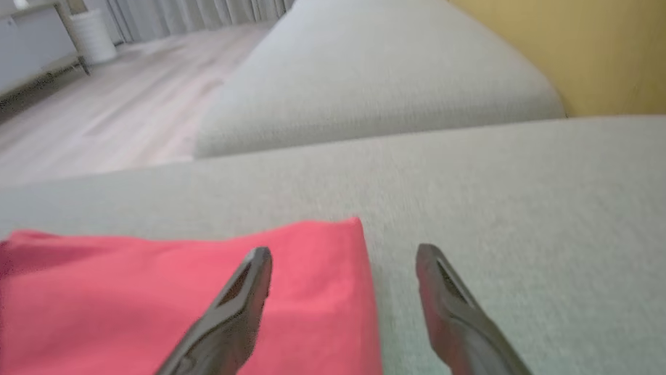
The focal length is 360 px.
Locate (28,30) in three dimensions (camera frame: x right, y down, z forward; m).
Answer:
(-1.822, -0.939, 2.207)

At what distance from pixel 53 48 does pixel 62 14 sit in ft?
0.91

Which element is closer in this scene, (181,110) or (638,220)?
(638,220)

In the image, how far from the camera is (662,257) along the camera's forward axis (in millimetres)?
180

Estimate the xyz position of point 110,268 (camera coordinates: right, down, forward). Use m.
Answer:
(-0.110, 0.040, 0.173)

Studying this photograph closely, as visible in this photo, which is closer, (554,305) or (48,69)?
(554,305)

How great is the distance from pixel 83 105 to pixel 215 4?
1807 mm

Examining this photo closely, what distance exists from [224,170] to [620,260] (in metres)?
0.30

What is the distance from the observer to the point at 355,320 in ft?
0.46

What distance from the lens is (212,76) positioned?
210.5cm

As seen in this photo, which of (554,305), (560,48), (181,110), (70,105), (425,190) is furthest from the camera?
(70,105)

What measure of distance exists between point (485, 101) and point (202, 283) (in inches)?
17.75

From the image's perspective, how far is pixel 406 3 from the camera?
3.361ft

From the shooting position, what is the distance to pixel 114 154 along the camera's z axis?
1406mm

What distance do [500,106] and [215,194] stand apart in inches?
15.41

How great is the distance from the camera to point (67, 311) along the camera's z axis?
15.0 cm

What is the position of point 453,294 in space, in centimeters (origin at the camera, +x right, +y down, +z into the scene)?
(3.0, 2.7, 8.7)

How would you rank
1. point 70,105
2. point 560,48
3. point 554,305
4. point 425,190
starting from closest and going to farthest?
1. point 554,305
2. point 425,190
3. point 560,48
4. point 70,105

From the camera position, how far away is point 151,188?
1.080 ft

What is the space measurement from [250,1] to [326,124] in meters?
3.31

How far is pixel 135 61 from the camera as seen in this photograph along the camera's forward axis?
281.7 cm

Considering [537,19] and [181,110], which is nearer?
[537,19]

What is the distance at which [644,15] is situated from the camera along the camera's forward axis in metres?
0.40
